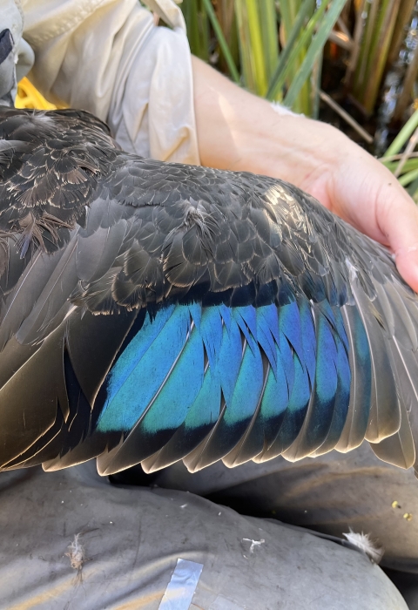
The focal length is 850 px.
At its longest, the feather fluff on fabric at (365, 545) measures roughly 2.3 cm.
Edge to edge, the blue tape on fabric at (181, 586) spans 1.3 cm.
